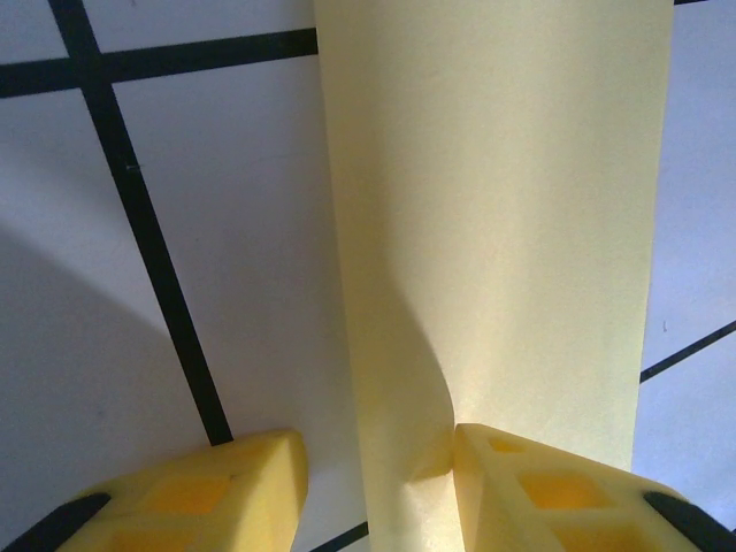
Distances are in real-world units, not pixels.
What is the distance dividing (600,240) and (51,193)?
0.378 ft

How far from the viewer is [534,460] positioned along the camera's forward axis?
2.88 inches

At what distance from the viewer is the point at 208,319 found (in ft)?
0.255

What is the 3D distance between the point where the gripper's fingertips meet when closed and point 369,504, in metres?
0.017

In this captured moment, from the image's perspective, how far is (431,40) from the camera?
0.083m

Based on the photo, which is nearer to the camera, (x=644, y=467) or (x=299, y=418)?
(x=299, y=418)

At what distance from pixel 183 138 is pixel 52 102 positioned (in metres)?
0.017

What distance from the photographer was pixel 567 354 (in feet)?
0.387

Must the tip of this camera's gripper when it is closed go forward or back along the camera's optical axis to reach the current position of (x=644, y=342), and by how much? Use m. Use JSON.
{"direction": "forward", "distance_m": 0.038}

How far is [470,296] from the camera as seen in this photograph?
9.9cm

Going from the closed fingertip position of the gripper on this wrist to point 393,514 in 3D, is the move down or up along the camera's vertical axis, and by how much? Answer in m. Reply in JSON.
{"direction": "down", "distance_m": 0.018}

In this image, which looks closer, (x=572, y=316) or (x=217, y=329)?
(x=217, y=329)

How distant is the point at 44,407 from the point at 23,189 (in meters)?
0.033

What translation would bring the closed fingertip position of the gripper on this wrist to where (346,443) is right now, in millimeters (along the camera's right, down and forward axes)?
(-5, 0, 2)

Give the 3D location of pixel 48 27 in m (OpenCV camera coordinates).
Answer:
(-0.042, -0.033, 0.060)

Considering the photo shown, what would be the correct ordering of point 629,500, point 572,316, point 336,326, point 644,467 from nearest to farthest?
1. point 629,500
2. point 336,326
3. point 572,316
4. point 644,467

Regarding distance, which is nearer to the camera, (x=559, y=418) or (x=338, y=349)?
(x=338, y=349)

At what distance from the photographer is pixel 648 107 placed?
110 millimetres

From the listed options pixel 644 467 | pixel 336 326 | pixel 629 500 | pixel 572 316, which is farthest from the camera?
pixel 644 467

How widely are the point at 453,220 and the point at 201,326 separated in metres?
0.053

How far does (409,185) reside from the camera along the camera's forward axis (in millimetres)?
87

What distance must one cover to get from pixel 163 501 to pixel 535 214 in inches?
3.57

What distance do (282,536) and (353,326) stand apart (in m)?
0.040

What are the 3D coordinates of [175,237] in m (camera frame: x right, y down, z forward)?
(-0.030, -0.007, 0.072)

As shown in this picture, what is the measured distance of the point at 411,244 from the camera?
0.090 meters

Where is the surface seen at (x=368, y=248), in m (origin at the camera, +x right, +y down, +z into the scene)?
(0.001, -0.006, 0.087)

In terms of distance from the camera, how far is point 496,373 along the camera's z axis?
107 millimetres
